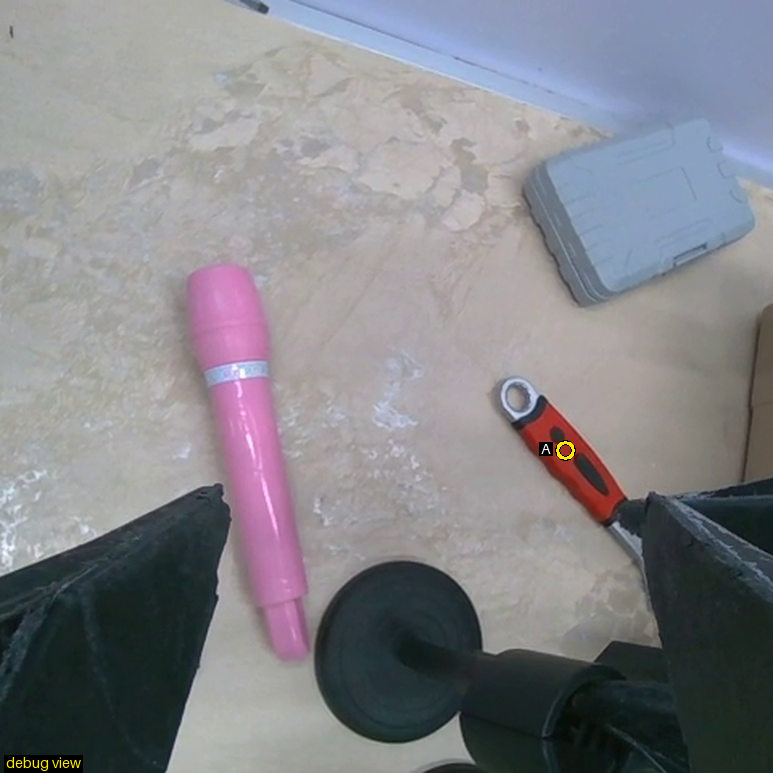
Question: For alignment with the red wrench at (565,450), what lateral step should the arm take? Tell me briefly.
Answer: About 7.8 cm to the right.

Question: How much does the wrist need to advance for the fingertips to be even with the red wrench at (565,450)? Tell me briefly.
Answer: Close to 22.9 cm.

